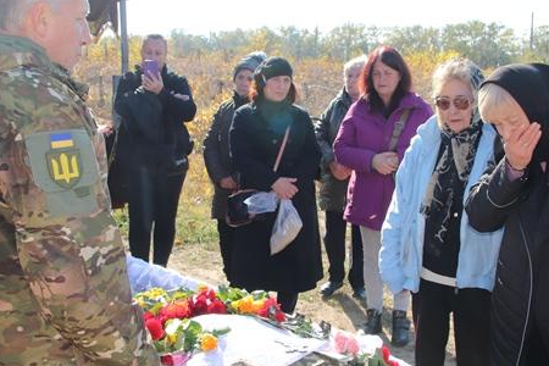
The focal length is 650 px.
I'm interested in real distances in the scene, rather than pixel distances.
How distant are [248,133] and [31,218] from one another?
2725 millimetres

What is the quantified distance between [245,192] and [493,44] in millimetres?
47340

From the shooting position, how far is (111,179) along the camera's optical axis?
5.06 meters

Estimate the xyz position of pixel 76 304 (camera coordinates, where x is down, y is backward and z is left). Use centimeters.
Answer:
(30, -165, 49)

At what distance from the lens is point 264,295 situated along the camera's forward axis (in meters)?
3.54

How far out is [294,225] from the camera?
4.10m

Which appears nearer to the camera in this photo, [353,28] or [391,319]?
[391,319]

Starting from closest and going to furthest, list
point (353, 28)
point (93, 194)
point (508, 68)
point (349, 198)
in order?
1. point (93, 194)
2. point (508, 68)
3. point (349, 198)
4. point (353, 28)

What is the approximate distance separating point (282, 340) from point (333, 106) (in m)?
2.89

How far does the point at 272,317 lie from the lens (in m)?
3.34

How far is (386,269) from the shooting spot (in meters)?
3.11

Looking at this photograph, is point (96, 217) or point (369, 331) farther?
point (369, 331)

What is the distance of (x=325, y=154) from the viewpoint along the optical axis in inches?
212

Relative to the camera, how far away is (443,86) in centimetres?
295

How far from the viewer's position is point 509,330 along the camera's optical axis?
248 centimetres

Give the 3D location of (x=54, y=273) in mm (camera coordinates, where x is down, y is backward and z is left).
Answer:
(220, -1618, 531)

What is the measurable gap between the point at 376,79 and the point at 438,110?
51.9 inches

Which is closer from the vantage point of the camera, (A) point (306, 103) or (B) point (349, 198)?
(B) point (349, 198)

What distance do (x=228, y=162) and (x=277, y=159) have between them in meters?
0.69

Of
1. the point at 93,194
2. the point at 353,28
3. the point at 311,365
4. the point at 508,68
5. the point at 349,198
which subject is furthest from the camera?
the point at 353,28

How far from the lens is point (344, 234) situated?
570 centimetres

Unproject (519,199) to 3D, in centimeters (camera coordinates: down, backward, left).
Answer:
(6, -237, -90)

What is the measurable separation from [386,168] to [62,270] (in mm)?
2932
